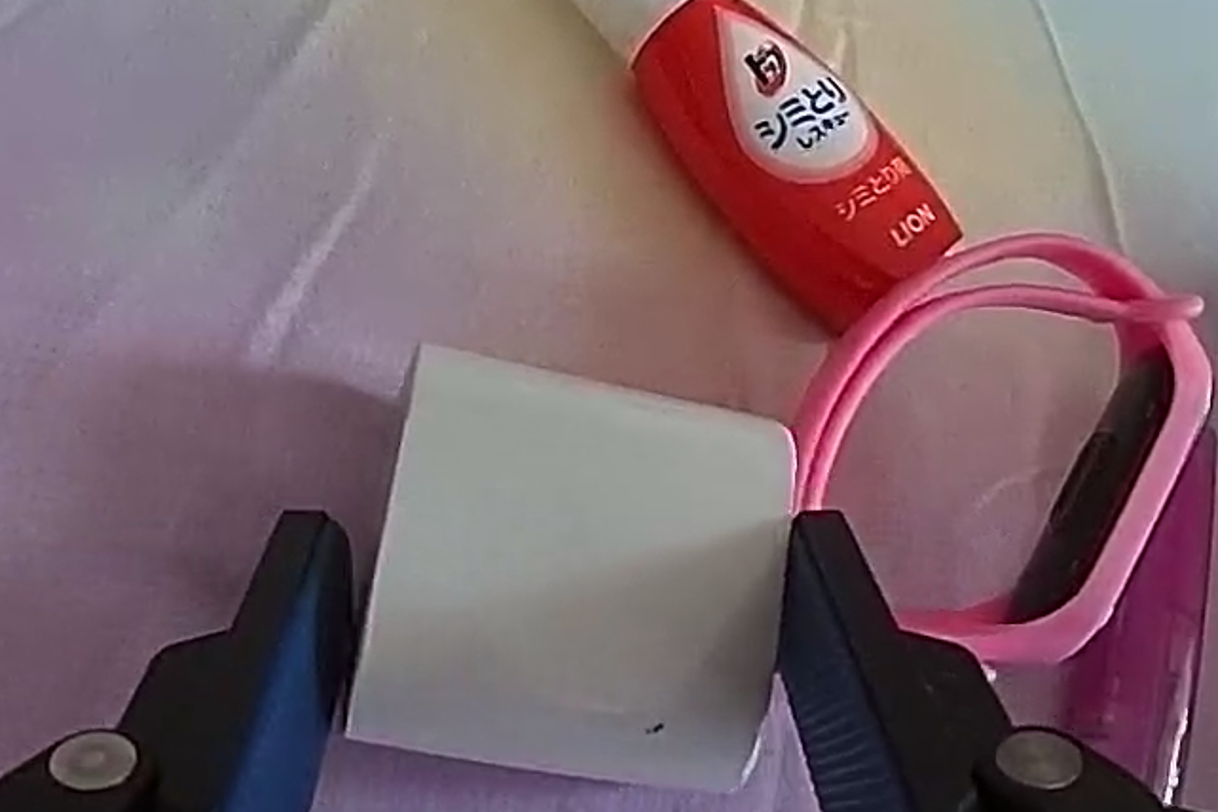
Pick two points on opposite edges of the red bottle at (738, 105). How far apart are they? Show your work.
Real span ~ 2.5 cm
Edge pixels: (675, 157), (807, 49)
Span in pixels = sqrt((807 - 675)**2 + (157 - 49)**2) = 171 px
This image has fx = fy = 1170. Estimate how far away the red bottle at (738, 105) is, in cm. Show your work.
Distance from the camera = focal length * real span / span in pixels = 1170 * 2.5 / 171 = 17.1 cm
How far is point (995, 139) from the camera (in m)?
0.192
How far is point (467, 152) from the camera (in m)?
0.159
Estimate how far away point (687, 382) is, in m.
0.151
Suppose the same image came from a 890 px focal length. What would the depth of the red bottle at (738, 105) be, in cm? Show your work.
Distance from the camera = focal length * real span / span in pixels = 890 * 2.5 / 171 = 13.0 cm
